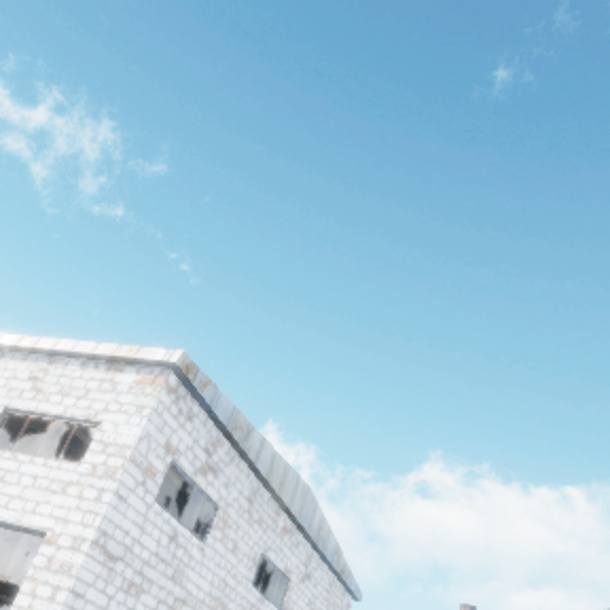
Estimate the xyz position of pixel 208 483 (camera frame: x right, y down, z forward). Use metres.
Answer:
(-2.49, 4.69, 17.13)

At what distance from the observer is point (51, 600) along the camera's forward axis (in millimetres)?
12501

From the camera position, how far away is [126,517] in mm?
14041

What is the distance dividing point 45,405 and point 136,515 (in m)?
3.51

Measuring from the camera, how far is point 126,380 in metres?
15.5

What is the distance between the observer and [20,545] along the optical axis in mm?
35034

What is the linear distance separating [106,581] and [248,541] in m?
6.45

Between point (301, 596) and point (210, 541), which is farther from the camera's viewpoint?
point (301, 596)

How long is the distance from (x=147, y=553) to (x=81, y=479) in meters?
2.33

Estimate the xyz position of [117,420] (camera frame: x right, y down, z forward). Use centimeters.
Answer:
(-414, 264, 1478)

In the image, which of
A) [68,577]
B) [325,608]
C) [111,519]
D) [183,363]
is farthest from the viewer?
[325,608]

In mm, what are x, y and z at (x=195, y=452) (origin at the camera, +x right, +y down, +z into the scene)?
(-2703, 3725, 16486)

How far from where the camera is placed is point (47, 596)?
12573 mm

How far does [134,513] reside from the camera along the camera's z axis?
46.9 ft

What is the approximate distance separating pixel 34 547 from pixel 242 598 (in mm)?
20316

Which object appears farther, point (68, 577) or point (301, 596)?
point (301, 596)

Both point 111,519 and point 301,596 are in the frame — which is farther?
point 301,596

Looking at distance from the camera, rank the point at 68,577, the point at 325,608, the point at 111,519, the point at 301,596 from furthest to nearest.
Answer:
the point at 325,608 → the point at 301,596 → the point at 111,519 → the point at 68,577

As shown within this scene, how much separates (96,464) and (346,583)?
16382 mm

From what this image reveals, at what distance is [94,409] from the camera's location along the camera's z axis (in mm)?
15157

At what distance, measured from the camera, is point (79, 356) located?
639 inches

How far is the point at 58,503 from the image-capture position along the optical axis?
1385 cm

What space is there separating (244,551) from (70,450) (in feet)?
29.1
